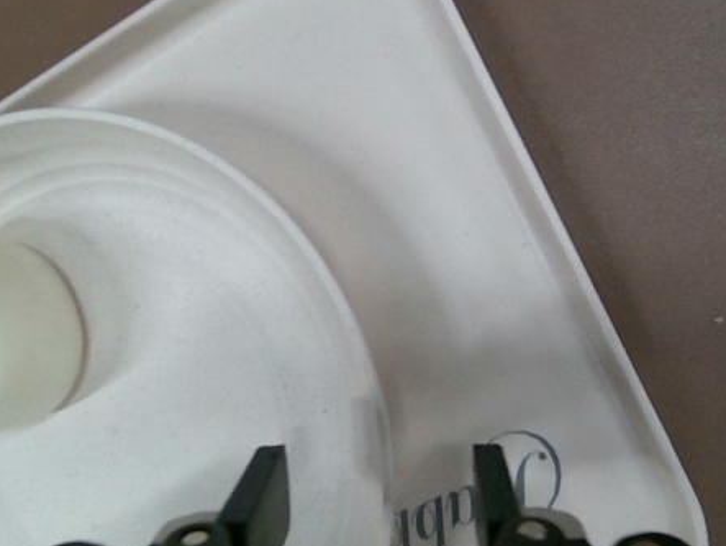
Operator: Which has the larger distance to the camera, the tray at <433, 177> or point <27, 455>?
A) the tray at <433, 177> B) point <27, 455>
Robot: B) point <27, 455>
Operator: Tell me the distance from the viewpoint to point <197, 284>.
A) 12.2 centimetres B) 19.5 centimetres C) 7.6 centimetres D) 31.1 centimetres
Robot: B) 19.5 centimetres
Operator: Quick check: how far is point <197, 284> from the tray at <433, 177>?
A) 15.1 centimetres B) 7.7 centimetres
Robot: B) 7.7 centimetres
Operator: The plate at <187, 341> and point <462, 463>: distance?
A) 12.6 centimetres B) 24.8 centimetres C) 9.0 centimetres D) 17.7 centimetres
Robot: C) 9.0 centimetres
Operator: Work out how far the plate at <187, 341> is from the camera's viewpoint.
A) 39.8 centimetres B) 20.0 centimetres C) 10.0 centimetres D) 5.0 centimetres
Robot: B) 20.0 centimetres
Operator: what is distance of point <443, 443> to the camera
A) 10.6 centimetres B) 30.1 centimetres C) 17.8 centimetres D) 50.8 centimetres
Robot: C) 17.8 centimetres
